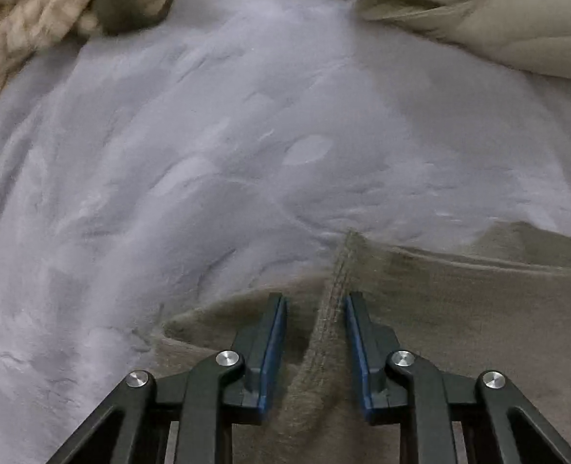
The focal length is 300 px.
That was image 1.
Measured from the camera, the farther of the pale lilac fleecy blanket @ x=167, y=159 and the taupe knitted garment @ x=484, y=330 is the pale lilac fleecy blanket.
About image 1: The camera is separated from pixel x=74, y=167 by 15.0 centimetres.
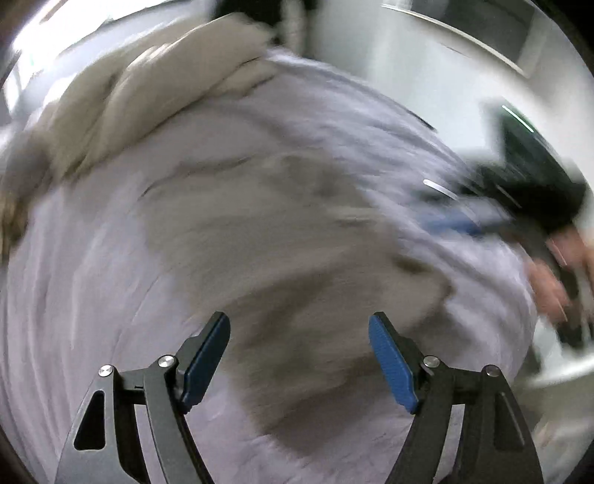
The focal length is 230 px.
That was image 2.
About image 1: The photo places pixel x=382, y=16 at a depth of 18.3 centimetres.
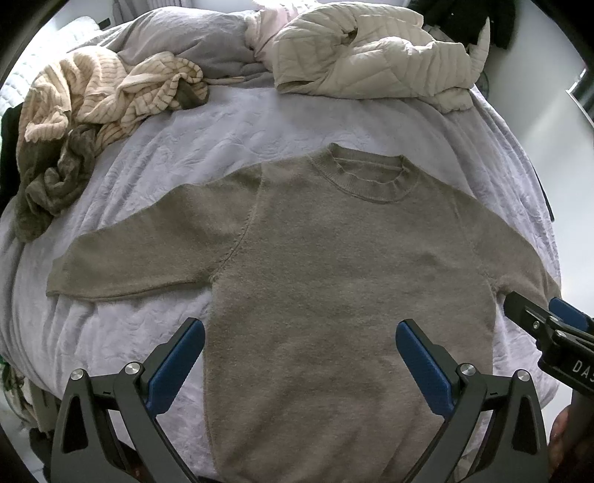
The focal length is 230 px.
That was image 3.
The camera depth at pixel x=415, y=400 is 21.5 centimetres.
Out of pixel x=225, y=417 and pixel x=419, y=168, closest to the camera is pixel x=225, y=417.
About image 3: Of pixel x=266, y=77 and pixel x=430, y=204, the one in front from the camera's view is pixel x=430, y=204.
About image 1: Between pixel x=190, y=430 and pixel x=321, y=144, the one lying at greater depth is pixel x=321, y=144.
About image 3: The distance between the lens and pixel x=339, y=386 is 23.1 centimetres.
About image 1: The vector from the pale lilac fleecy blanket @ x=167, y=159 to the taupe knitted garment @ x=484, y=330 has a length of 18.0 centimetres.
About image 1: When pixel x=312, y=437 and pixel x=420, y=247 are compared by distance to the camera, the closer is pixel x=312, y=437.
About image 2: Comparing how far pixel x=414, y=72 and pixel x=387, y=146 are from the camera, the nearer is pixel x=387, y=146.
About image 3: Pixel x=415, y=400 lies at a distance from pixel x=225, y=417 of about 23.6 centimetres.
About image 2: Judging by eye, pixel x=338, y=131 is 32.2 centimetres from the camera.
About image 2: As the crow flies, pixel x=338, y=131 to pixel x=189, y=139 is 23.6 centimetres.
